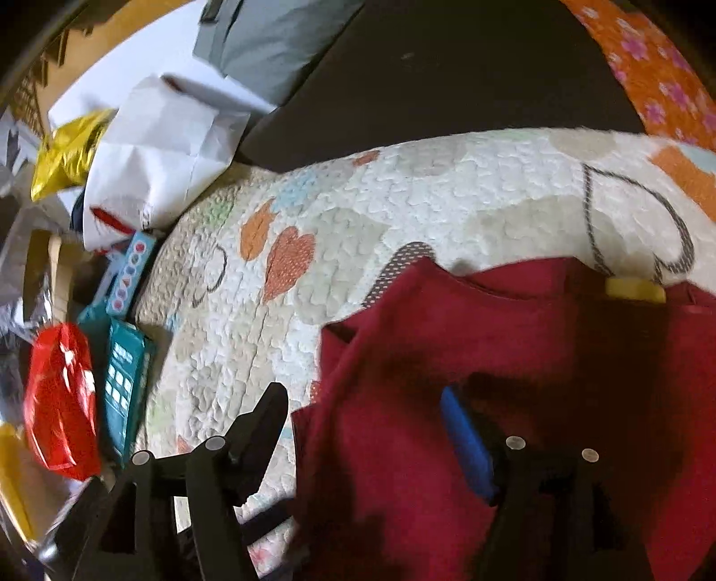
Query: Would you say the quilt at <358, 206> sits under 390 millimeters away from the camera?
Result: Yes
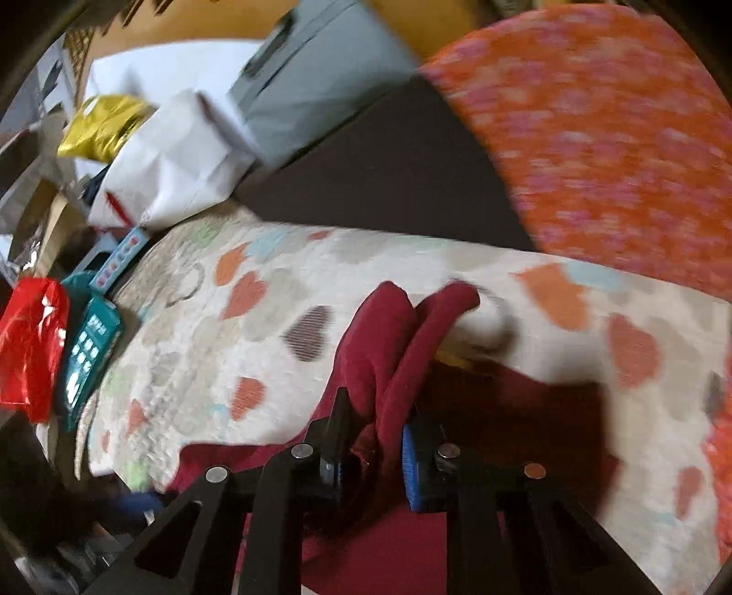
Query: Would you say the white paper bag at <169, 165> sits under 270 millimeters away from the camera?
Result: No
